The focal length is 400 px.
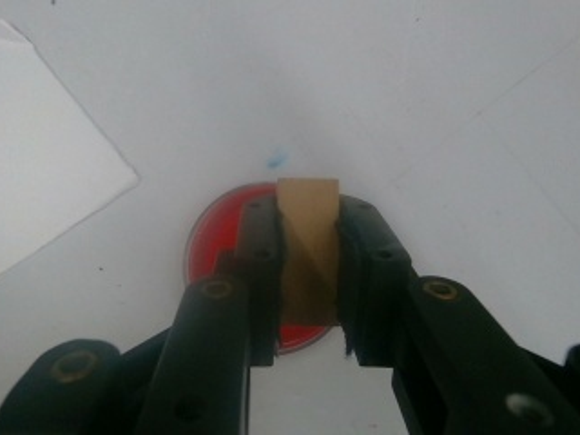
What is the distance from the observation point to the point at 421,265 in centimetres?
21.1

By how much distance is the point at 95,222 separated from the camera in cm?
18.4

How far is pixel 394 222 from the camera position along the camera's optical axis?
213 millimetres

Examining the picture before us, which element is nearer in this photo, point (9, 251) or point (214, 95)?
point (9, 251)

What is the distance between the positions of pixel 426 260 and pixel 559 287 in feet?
0.261

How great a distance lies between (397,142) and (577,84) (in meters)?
0.132

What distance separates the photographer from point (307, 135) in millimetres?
214

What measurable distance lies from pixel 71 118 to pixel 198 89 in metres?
0.065

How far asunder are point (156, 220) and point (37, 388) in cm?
14.2

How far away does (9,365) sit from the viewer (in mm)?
166

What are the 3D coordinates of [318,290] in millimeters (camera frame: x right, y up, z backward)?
(7, -18, -95)

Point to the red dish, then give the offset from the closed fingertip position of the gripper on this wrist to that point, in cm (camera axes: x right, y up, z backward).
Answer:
[211,238], offset (-4.0, -0.3, -6.7)

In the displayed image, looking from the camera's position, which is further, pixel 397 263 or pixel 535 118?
pixel 535 118

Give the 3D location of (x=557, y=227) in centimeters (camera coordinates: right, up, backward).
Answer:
(15.3, -0.6, -23.1)

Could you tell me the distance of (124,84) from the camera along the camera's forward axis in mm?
200

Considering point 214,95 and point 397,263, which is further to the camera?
point 214,95

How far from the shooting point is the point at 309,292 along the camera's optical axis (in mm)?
95

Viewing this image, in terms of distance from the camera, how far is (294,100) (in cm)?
21.6
